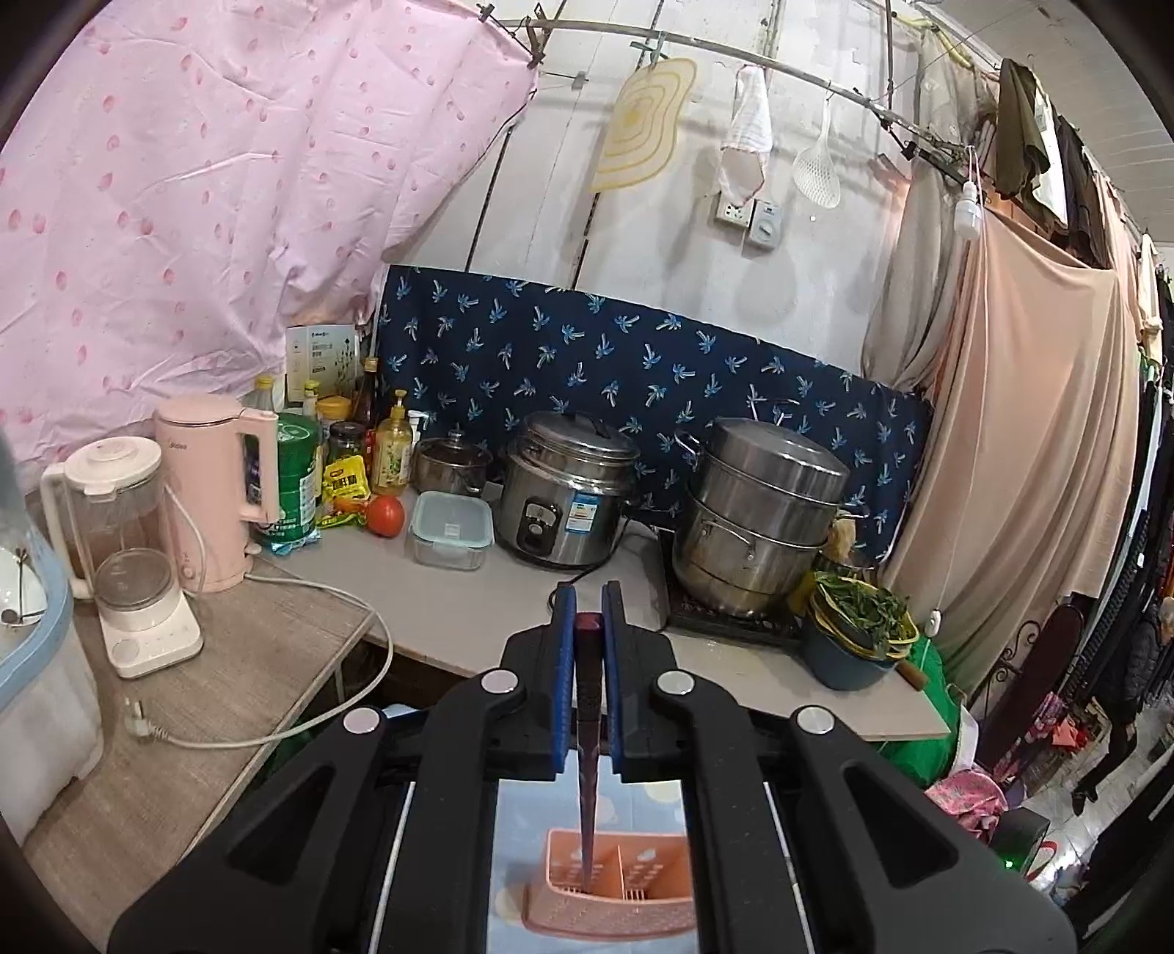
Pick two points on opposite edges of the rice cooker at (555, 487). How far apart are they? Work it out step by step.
Real span ≈ 23.3 cm
Opposite edges: (505, 477), (628, 503)
Span in pixels = √((628 − 505)² + (503 − 477)²) = 126 px
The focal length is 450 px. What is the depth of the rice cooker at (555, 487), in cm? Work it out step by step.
Distance from the camera = focal length × real span ÷ span in pixels = 450 × 23.3 ÷ 126 = 83.2 cm
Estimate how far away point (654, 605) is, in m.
0.827
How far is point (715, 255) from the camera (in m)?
1.018
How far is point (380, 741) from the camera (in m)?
0.057
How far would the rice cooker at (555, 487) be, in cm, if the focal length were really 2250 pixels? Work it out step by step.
Distance from the camera = focal length × real span ÷ span in pixels = 2250 × 23.3 ÷ 126 = 416.1 cm
